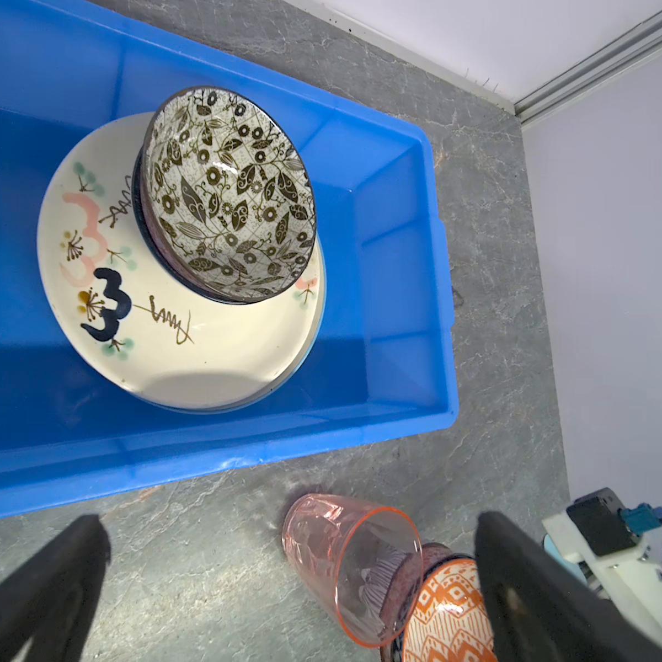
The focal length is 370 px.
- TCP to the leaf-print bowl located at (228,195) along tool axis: 21.7 cm.
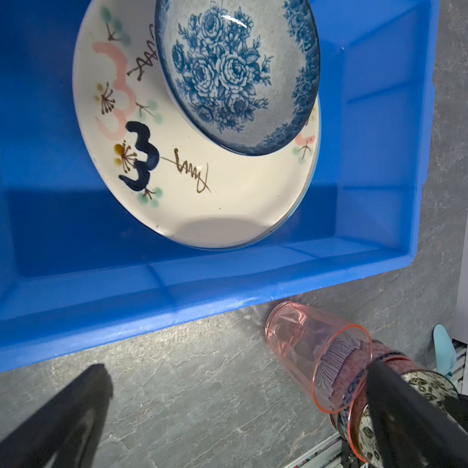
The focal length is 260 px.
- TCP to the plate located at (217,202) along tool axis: 15.0 cm.
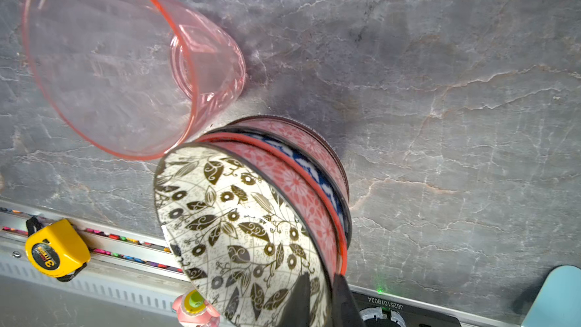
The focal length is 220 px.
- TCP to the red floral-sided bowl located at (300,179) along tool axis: 2.6 cm.
